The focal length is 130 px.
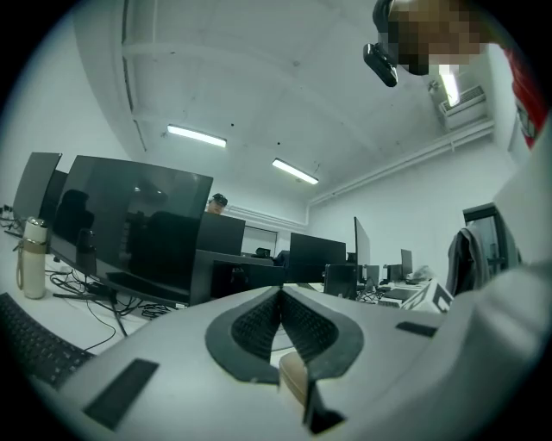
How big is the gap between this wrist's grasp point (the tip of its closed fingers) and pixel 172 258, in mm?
301

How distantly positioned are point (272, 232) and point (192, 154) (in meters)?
3.259

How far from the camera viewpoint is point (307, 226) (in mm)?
3996

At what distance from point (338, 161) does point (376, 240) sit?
2011 millimetres

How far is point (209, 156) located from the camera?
3114 millimetres

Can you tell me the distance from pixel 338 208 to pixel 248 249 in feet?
8.761

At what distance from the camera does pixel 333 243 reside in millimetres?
1098

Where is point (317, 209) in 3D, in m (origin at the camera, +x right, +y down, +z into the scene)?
(1.229, -0.315, 3.802)

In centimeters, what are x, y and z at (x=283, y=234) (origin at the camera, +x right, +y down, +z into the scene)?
(19.9, 45.3, 400.6)

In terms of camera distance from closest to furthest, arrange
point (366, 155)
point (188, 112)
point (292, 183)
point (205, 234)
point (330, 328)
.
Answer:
point (330, 328), point (205, 234), point (188, 112), point (366, 155), point (292, 183)

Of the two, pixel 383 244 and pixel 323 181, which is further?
pixel 323 181

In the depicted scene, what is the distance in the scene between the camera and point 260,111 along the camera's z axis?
200.4 centimetres

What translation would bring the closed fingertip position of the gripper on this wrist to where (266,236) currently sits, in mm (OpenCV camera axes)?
(-306, 436, 3753)

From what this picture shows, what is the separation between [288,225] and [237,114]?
9.961 feet

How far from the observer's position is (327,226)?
3.380m

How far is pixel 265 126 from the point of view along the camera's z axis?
2.299 meters

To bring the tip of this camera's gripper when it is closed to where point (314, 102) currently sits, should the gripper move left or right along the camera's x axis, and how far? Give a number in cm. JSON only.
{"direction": "right", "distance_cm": 62.5}

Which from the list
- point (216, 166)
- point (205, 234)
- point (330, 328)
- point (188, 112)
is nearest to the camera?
point (330, 328)

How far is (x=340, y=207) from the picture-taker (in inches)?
124.41

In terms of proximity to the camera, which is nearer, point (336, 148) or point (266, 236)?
point (336, 148)

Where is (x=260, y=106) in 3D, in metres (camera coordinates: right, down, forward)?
(-0.290, -2.073, 1.910)

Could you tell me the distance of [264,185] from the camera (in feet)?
12.522

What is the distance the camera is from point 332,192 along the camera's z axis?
3.144m

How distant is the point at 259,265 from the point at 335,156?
122.83 inches

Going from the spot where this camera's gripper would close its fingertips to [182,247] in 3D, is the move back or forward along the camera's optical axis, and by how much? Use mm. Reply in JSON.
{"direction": "forward", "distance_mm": 163}

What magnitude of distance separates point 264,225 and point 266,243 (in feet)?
1.879

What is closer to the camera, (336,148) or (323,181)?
(336,148)
